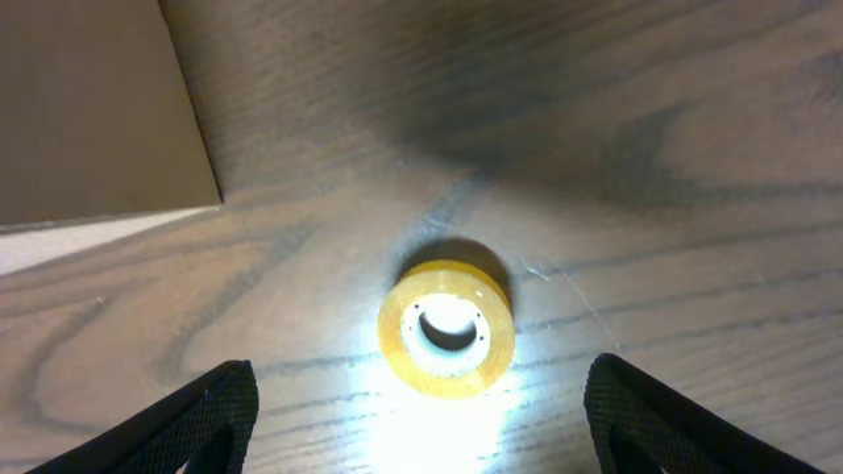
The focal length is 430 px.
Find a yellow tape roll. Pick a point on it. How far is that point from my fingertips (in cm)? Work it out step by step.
Where the fingertips would meet: at (416, 392), depth: about 9.5 cm
Yellow tape roll: at (445, 287), depth: about 17.0 cm
Forward = object depth - fingertip depth = 17.0 - 9.5 = 7.5 cm
Right of the fingertips: about 1.1 cm
Down from the fingertips: about -1.4 cm
Straight-line distance = sqrt(forward^2 + right^2 + down^2) = sqrt(7.5^2 + 1.1^2 + (-1.4)^2) = 7.7 cm
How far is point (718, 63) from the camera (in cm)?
15.9
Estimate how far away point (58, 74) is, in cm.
13.6
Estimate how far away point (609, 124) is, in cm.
16.8
